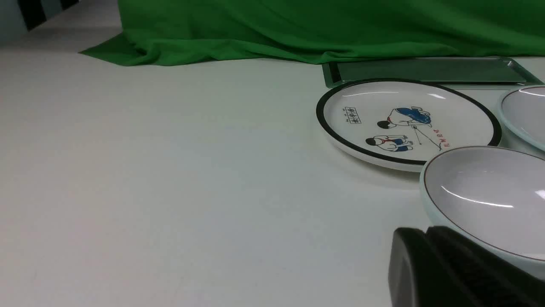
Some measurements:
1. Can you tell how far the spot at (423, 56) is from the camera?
601 millimeters.
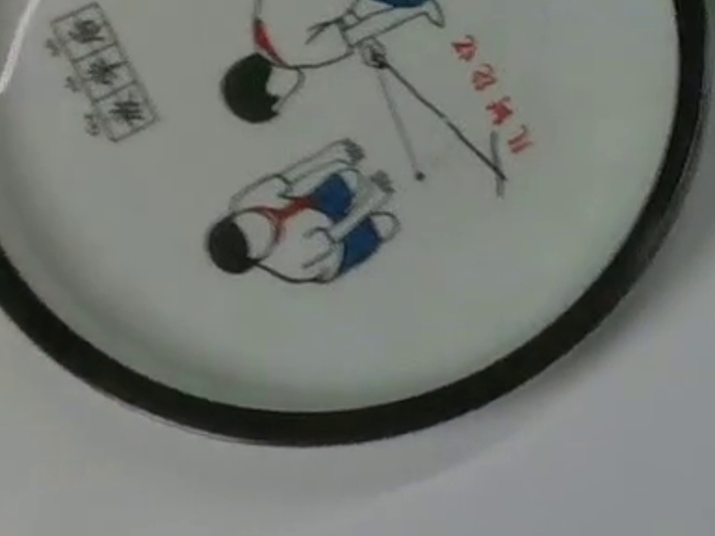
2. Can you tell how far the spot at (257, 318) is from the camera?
404 millimeters.
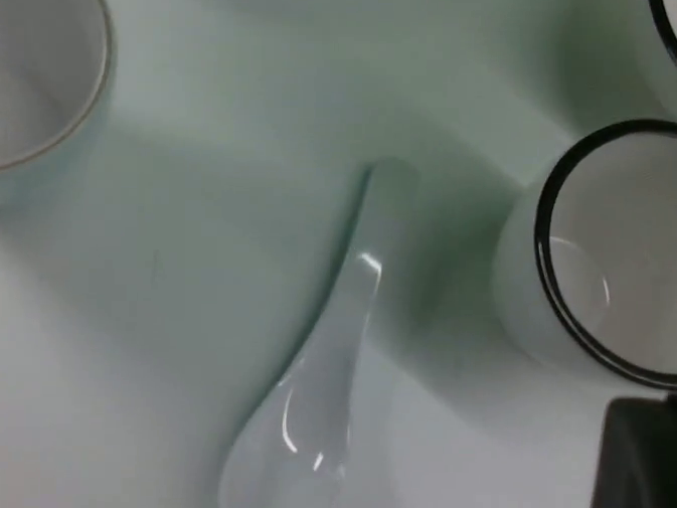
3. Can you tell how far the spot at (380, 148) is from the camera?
340 millimeters.
